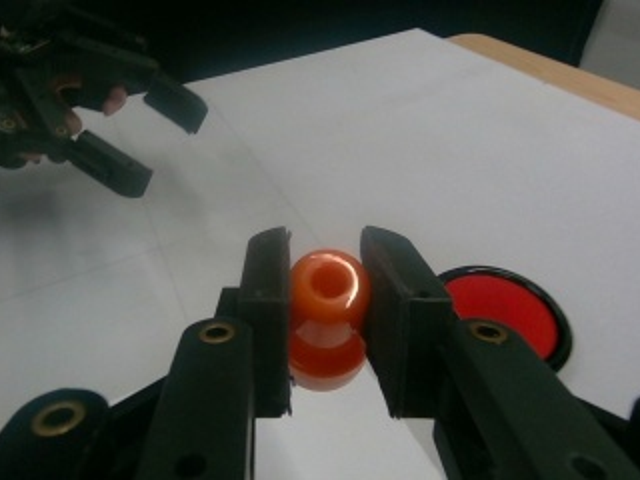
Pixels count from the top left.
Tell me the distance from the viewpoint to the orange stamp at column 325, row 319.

3.5 in

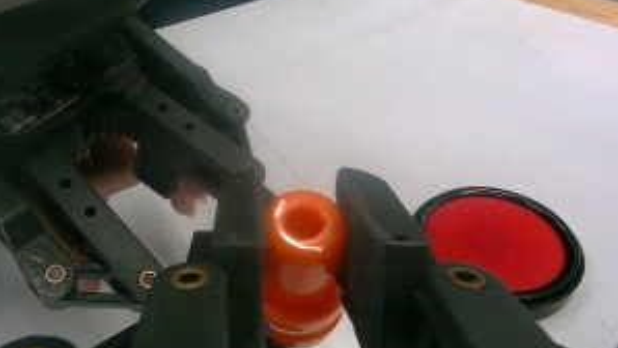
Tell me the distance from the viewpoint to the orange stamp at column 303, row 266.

3.4 in

